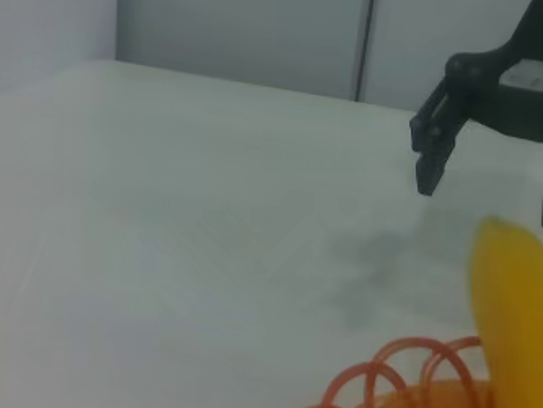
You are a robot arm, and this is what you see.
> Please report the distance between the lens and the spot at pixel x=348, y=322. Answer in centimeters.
Roughly 47.5 cm from the viewpoint.
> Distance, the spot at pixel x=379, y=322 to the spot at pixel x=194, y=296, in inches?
That's roughly 3.5 in.
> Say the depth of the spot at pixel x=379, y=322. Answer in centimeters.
About 47.8 cm from the camera.
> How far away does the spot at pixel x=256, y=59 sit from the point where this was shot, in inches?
The depth is 35.8 in.
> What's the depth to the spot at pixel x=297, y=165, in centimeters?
Maybe 68.3 cm.
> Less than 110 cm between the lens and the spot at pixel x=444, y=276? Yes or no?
yes
